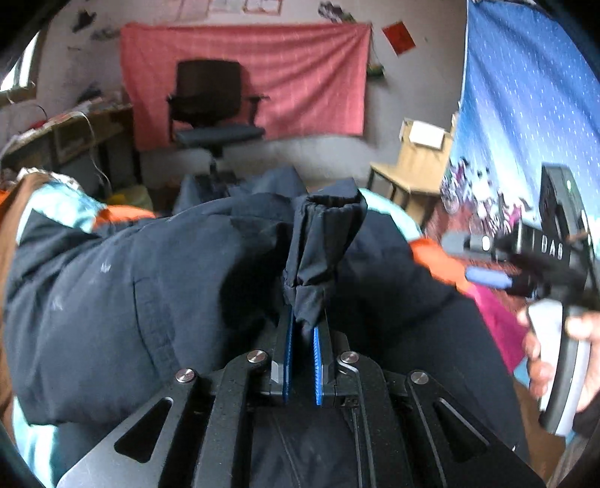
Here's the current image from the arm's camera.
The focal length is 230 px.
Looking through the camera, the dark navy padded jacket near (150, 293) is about 13.0 cm away.
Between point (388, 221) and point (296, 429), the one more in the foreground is point (296, 429).
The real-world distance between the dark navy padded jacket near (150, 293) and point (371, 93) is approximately 211.1 cm.
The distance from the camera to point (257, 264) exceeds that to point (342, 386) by 7.4 cm.
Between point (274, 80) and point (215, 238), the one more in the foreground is point (215, 238).
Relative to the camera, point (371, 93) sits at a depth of 155.2 cm.
